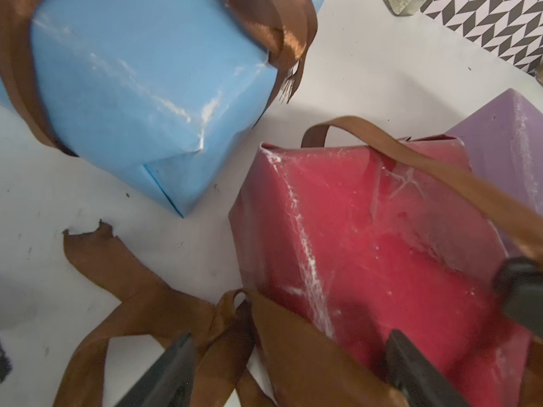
| the dark red paper-wrapped gift box at (362, 244) approach depth from the jaw tips | 1.6 centimetres |
| the light blue box at (157, 77) approach depth from the jaw tips | 3.4 centimetres |
| the dark red paper-wrapped gift box at (362, 244) left/right from fingers | 3.5 centimetres to the right |
| lateral correction for the light blue box at (157, 77) | Left |
